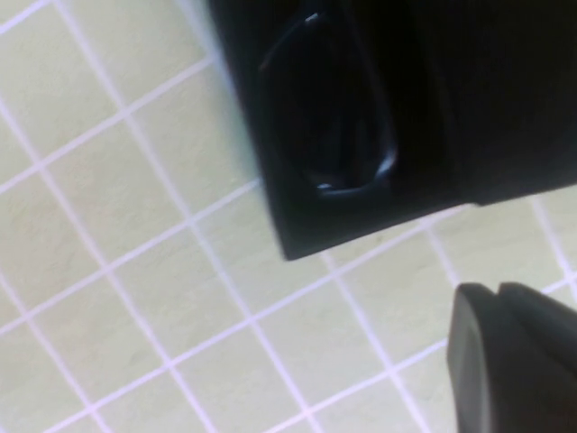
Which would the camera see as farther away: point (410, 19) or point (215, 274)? point (215, 274)
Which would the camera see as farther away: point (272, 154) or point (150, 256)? point (150, 256)
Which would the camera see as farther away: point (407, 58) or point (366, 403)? point (366, 403)
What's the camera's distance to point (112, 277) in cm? 22
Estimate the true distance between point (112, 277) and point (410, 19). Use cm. 14
